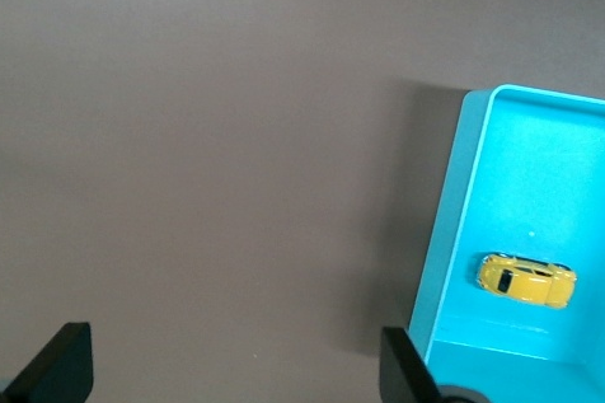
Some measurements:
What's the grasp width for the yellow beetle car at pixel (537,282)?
4.7 cm.
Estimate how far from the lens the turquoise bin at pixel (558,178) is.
55.1 cm.
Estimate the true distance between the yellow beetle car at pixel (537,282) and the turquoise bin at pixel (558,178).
12.0 cm.
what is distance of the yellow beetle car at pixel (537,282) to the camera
53.1 cm.
